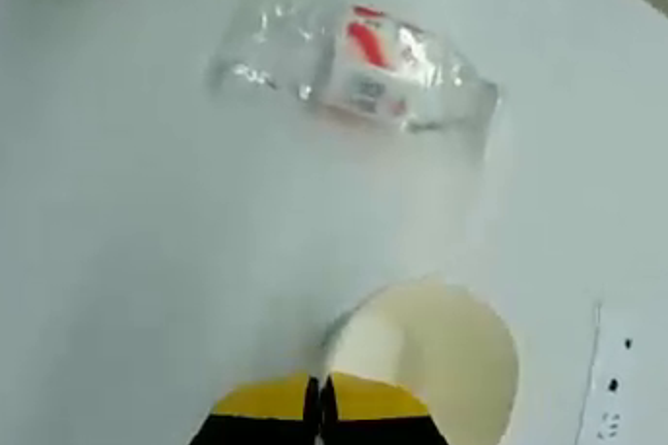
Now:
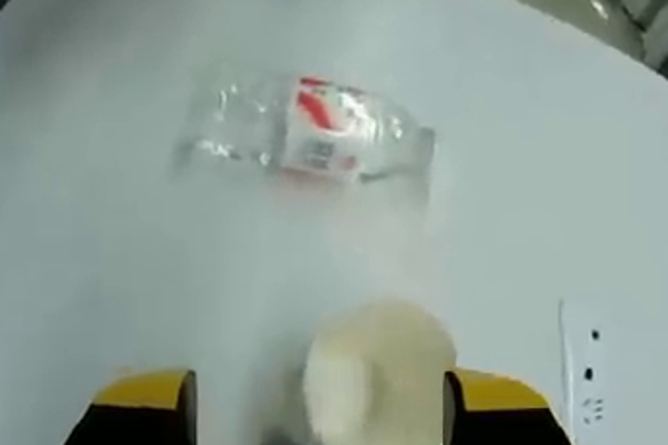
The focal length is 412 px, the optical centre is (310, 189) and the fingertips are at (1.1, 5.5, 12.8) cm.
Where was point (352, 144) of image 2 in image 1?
[405, 87]
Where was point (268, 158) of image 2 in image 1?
[309, 91]
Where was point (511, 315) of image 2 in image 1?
[548, 307]
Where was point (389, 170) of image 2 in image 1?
[443, 121]
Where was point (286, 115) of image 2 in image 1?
[334, 45]
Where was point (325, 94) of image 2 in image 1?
[380, 27]
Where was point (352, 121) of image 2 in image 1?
[407, 62]
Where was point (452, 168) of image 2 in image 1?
[511, 128]
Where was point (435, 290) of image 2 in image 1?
[476, 265]
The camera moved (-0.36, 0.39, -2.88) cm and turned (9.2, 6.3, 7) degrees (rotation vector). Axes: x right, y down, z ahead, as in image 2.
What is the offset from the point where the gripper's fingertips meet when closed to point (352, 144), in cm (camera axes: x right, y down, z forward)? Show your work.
In image 1: (405, 87)
Lens distortion: small
Without the rotation = (405, 87) rotated by (-9.2, -6.3, -7) degrees = (348, 149)
Disparity in y = 149 - 144 = 5 px, too small to triangulate
Depth: about 24.6 cm
Right of the camera = (x - centre x) * depth / focal length = (352 - 310) * 24.6 / 412 = 2.5 cm
Down from the camera = (y - centre y) * depth / focal length = (144 - 189) * 24.6 / 412 = -2.7 cm
From the fingertips = (right, down, depth) - fingertips = (2.5, -2.7, 24.6) - (1.1, 5.5, 12.8) = (1.4, -8.2, 11.8) cm
Would the fingertips close on that exact spot? no
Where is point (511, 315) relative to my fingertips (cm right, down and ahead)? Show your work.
In image 1: (548, 307)
Lens distortion: too large to triangulate
Depth: about 25.4 cm
Right of the camera: about 14.1 cm
Down from the camera: about 8.9 cm
From the fingertips = (right, down, depth) - fingertips = (14.1, 8.9, 25.4) - (1.1, 5.5, 12.8) = (13.0, 3.4, 12.6) cm
Would the fingertips close on that exact spot? no
